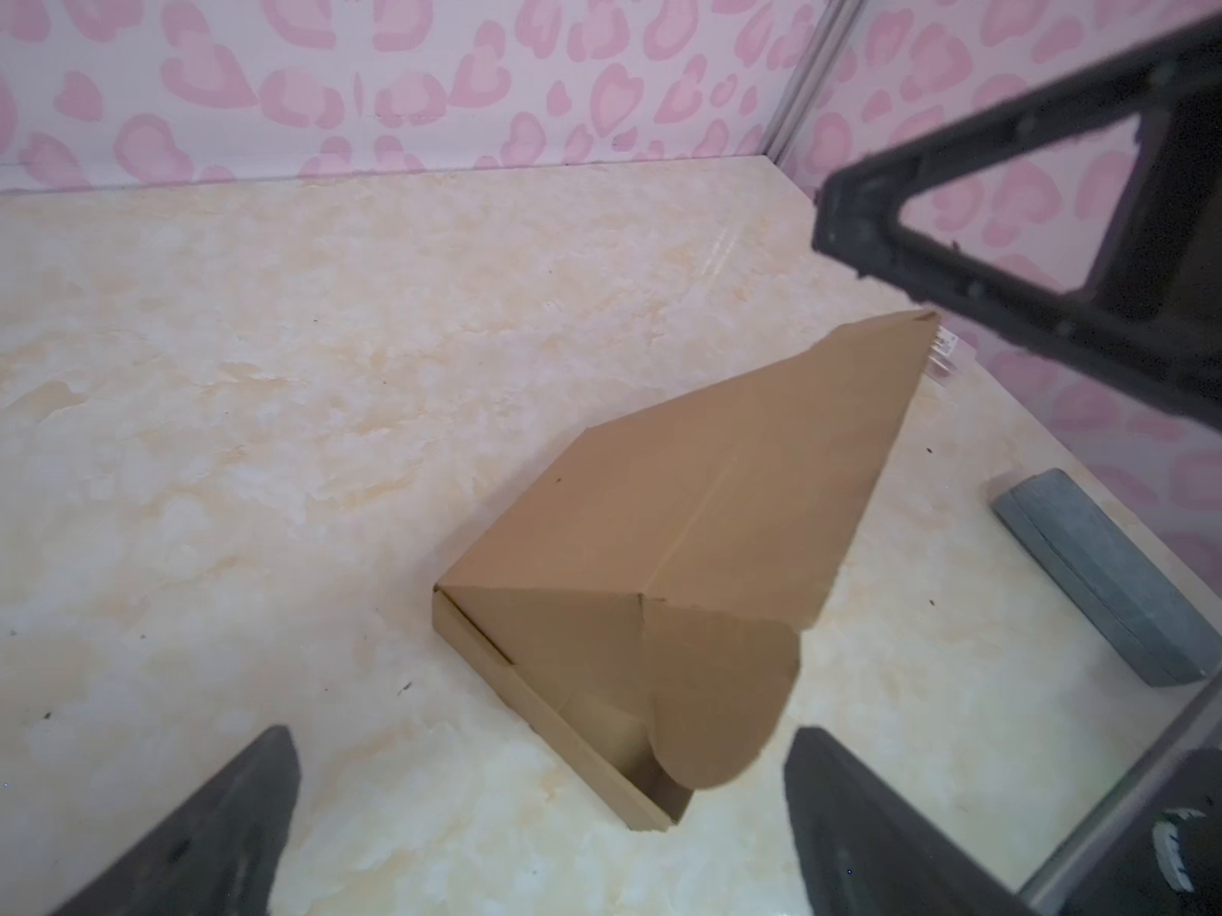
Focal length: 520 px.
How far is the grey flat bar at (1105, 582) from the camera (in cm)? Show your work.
Real size ≈ 6.7 cm
Opposite edges: (1078, 607), (1141, 550)
Size in pixels = √((1141 − 1078)² + (607 − 550)²) = 85 px
Distance = focal length × real size ÷ size in pixels = 520 × 6.7 ÷ 85 = 41.0 cm
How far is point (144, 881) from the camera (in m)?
0.062
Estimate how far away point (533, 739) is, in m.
0.290
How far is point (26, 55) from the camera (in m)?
0.400
